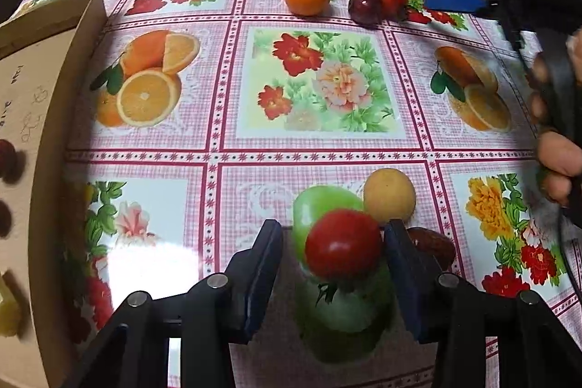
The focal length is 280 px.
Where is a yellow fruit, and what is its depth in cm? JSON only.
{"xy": [390, 194], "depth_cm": 12.5}
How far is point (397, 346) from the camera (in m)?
0.11
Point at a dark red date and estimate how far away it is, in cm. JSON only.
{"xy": [431, 245], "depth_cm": 12.1}
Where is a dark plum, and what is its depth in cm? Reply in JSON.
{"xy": [367, 8], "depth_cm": 19.8}
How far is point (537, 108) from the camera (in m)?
0.13
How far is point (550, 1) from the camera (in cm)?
8.7
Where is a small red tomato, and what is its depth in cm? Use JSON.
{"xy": [343, 242], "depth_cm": 10.4}
